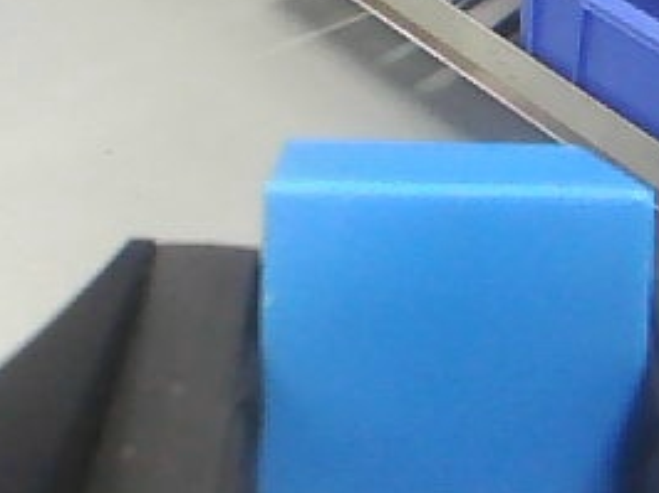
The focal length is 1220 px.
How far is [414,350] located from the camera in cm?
10.7

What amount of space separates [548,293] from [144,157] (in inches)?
54.46

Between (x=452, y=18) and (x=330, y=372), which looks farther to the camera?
(x=452, y=18)

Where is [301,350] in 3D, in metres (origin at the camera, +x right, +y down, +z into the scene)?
(-0.002, 0.009, 0.107)

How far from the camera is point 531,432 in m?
0.111

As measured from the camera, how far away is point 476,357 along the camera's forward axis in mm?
107

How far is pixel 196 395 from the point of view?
0.317 feet

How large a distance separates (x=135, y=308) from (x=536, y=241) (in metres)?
0.034

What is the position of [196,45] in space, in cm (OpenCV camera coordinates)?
(-17.4, -26.3, 160.8)

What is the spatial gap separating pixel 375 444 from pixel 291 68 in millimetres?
1510

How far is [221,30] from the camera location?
163.3 cm

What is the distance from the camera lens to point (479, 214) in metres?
0.103

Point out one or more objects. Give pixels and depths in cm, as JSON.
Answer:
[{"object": "blue block", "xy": [454, 377], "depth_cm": 10.8}]

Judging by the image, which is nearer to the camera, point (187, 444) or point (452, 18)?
point (187, 444)

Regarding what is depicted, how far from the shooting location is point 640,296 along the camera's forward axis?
106 mm

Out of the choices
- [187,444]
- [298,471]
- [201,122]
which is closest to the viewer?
[187,444]

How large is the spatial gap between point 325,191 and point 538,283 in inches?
0.78

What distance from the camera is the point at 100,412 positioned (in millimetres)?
93
